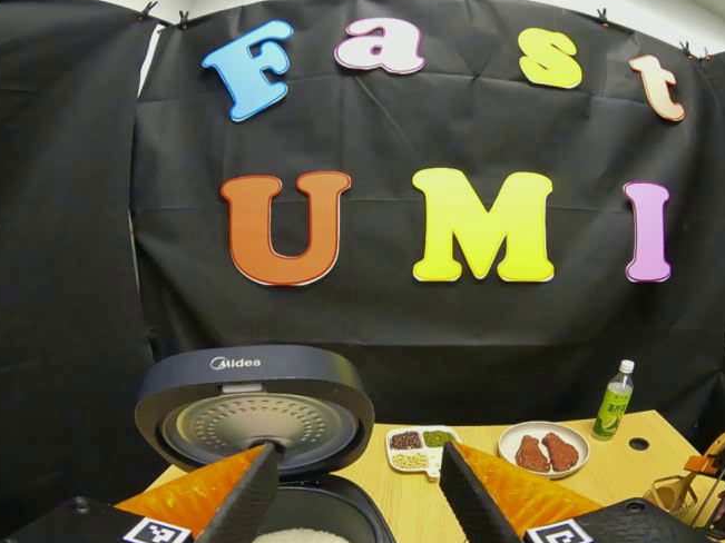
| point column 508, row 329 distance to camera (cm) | 77 |
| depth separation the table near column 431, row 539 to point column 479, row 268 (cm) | 44 |
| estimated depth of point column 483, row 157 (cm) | 75 |
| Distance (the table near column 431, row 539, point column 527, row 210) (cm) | 75 |
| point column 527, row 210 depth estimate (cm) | 74 |
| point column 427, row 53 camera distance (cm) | 73 |
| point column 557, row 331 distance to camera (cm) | 73 |
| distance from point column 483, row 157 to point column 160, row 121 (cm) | 86 |
